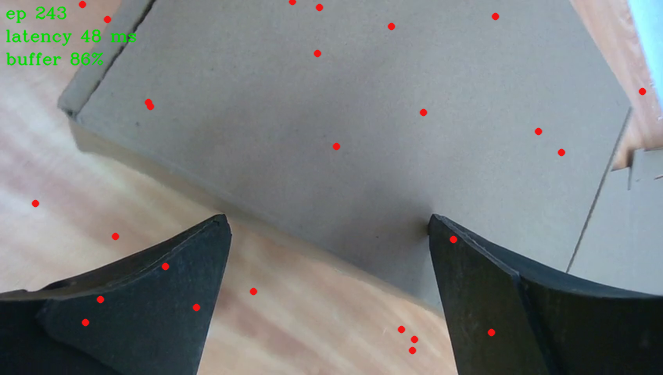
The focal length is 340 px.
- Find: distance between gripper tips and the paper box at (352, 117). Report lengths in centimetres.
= 5.0
